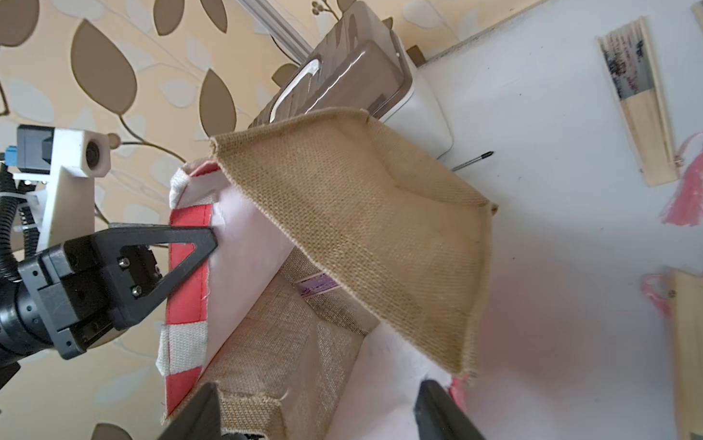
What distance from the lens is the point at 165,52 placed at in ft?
1.978

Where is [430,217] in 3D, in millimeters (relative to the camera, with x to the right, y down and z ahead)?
(55, -2, 244)

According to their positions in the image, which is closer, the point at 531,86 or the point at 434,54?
the point at 531,86

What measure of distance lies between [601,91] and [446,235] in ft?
1.014

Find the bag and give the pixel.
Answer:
(316, 287)

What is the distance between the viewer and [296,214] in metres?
0.176

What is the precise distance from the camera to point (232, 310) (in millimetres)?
267

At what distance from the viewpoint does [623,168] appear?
13.88 inches

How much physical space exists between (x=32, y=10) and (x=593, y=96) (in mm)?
821

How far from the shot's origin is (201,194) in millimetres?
231

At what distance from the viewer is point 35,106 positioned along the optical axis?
46.9cm

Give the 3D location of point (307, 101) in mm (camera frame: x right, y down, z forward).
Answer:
(-63, -154, 445)

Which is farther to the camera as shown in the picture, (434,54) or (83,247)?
(434,54)

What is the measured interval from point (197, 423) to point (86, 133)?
228 mm

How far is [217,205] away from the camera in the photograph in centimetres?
23.8

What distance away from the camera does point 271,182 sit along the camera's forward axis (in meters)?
0.182

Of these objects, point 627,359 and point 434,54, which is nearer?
point 627,359

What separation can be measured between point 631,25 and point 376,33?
0.951 feet
